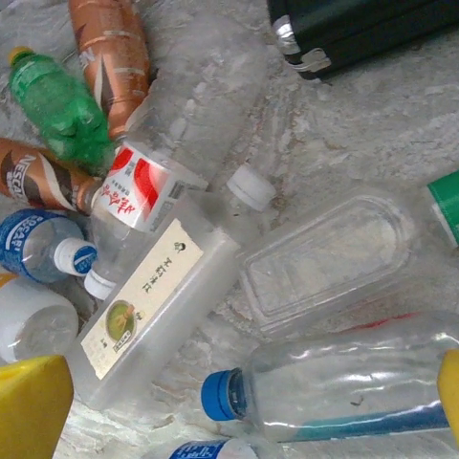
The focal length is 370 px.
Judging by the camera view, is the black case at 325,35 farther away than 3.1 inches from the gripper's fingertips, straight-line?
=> Yes.
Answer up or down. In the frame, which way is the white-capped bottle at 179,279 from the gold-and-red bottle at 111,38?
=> down
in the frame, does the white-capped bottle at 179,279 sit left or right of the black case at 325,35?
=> left
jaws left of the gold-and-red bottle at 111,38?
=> No.
